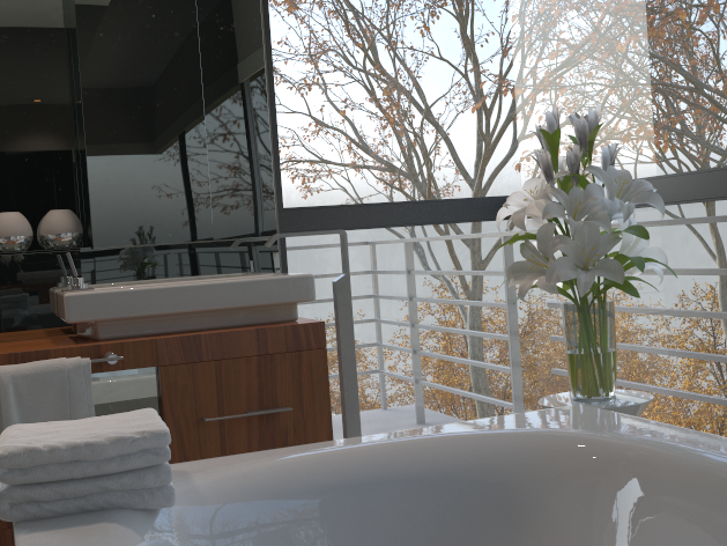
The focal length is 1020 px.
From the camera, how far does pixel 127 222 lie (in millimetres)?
3415

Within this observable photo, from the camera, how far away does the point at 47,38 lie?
11.7 feet

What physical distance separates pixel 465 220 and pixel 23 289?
1586 millimetres

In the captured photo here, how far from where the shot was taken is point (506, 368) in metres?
9.01

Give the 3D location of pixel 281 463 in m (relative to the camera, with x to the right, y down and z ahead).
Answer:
(-0.17, 0.39, 2.14)

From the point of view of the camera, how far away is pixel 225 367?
121 inches

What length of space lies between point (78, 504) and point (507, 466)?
0.88 m

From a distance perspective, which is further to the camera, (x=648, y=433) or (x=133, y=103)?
(x=133, y=103)

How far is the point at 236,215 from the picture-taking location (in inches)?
140

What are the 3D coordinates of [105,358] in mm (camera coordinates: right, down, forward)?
(-720, 238, 2911)

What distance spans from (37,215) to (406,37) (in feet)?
11.3

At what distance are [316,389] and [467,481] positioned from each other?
1065mm

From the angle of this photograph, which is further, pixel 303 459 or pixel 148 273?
pixel 148 273

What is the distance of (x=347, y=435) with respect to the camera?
3.40m

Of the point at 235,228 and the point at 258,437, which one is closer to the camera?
the point at 258,437

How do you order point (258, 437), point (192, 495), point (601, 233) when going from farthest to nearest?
1. point (258, 437)
2. point (601, 233)
3. point (192, 495)

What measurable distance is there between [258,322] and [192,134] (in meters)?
0.72

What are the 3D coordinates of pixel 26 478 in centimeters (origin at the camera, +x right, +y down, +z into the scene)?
(-57, 35, 178)

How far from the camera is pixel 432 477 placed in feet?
7.13

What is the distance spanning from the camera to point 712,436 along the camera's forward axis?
6.65 feet

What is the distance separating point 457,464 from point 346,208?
167 centimetres

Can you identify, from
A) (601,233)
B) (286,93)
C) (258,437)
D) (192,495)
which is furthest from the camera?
(286,93)

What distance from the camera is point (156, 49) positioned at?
3444 millimetres
